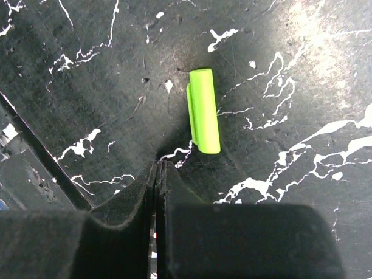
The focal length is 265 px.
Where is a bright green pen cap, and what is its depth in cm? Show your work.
Pixel: (203, 110)
Edge pixels: (198, 69), (207, 154)
Size in pixels = sqrt((207 - 198)**2 + (154 - 69)**2) = 85 px
Real size ~ 4.2 cm
Depth = focal length * real size / size in pixels = 265 * 4.2 / 85 = 13.1 cm
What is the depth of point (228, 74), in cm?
12.9
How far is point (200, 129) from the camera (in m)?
0.13
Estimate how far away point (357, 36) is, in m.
0.11
